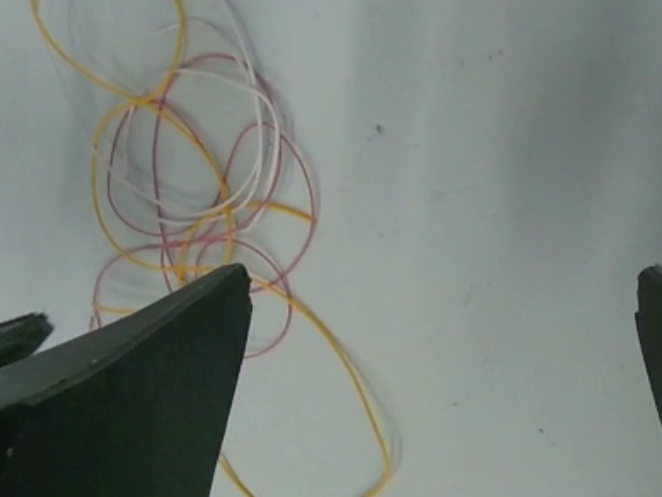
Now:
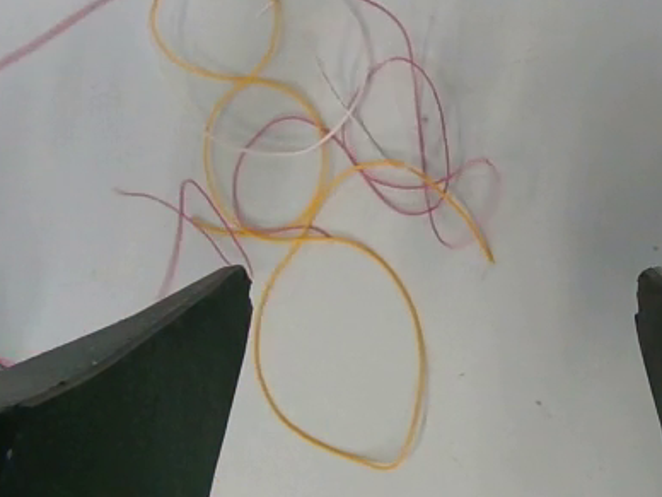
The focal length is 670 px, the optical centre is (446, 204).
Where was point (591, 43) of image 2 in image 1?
[561, 30]
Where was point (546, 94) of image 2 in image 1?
[515, 94]
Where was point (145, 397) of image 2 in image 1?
on the gripper
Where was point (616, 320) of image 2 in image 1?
[617, 342]
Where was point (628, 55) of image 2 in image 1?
[606, 43]
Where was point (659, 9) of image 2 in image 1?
out of view
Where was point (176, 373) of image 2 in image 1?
on the gripper
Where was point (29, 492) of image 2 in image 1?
on the gripper
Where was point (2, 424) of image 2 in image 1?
on the gripper
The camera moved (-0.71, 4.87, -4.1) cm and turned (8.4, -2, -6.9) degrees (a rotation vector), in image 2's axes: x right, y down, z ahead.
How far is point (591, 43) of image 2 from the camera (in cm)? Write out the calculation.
In image 1: (561, 30)
Lens distortion: small
Without the rotation = (561, 30) rotated by (-8.4, 2, 6.9) degrees = (596, 147)
Disparity in y = 147 - 43 = 104 px
Pixels from centre = 147 - 204 = -57 px
Depth = (focal length * move down - pixels from centre * move ahead) / disparity = (670 * 4.87 - (-57) * (-4.1)) / 104 = (3262.9 - 233.7) / 104 = 3029.2 / 104 = 29.1 cm
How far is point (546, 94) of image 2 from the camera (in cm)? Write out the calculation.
In image 1: (515, 94)
Lens distortion: small
Without the rotation = (515, 94) rotated by (-8.4, 2, 6.9) degrees = (544, 203)
Disparity in y = 203 - 94 = 109 px
Pixels from centre = 203 - 204 = -1 px
Depth = (focal length * move down - pixels from centre * move ahead) / disparity = (670 * 4.87 - (-1) * (-4.1)) / 109 = (3262.9 - 4.1) / 109 = 3258.8 / 109 = 29.9 cm
